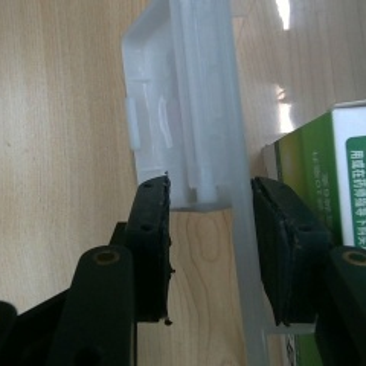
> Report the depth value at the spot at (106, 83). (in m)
0.178 m
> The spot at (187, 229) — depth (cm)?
17.5 cm
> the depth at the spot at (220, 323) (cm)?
17.4 cm
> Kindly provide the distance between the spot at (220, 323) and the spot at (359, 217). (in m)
0.119 m
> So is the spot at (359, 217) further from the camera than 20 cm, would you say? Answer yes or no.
No
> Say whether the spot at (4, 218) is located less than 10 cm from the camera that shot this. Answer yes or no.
No
